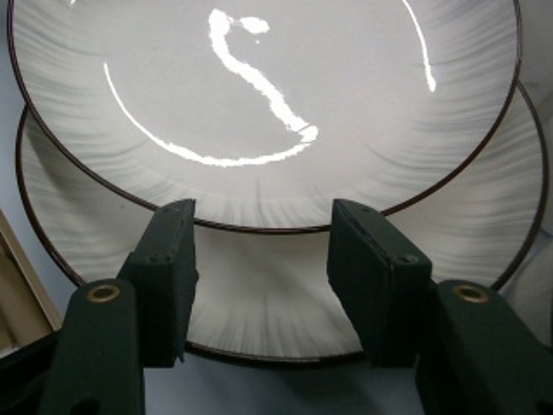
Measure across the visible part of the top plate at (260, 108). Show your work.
True size ≈ 14.9 cm
Opposite edges: (35, 115), (502, 115)
Size in the image = 502 - 35 = 467 px
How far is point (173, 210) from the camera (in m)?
0.091
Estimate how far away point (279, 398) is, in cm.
11.9
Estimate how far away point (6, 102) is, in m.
0.194
